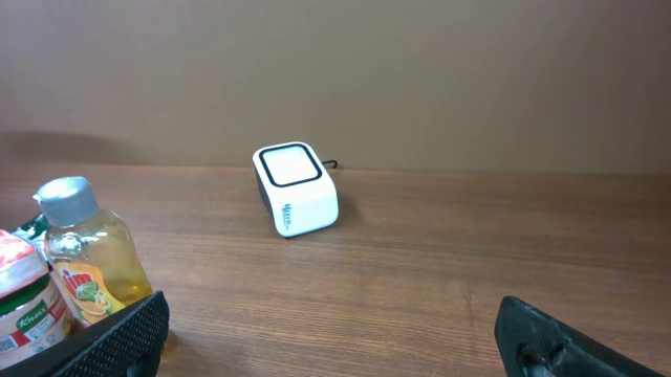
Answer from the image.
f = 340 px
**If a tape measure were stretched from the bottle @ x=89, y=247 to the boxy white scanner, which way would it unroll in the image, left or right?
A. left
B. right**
B

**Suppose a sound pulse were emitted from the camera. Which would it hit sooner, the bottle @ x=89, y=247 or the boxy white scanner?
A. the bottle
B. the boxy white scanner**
A

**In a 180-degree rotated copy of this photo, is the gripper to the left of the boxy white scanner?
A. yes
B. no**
A

